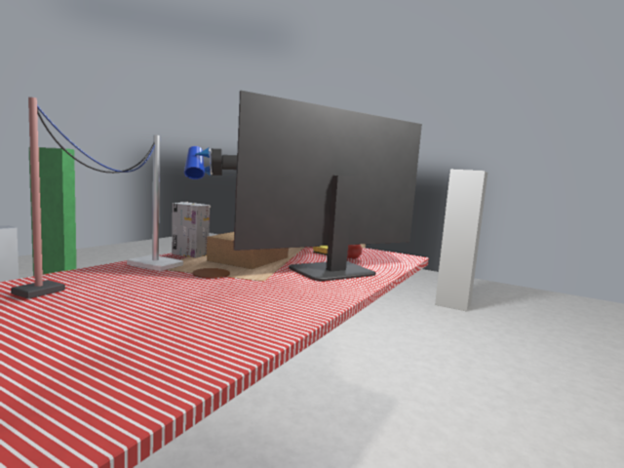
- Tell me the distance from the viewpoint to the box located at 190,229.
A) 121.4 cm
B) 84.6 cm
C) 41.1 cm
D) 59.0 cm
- A
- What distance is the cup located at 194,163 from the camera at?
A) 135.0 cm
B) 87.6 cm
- A
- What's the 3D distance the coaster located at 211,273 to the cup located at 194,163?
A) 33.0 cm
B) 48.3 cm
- B
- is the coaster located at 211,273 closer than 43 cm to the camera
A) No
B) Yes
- A
